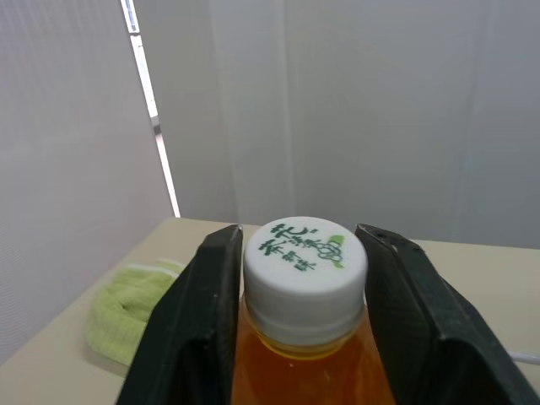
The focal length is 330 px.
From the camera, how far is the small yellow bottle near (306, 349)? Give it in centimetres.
approximately 7.6 cm
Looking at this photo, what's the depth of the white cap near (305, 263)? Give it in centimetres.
approximately 7.7 cm
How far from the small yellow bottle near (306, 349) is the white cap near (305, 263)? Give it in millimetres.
approximately 20 mm
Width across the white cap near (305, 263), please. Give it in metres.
approximately 0.027 m
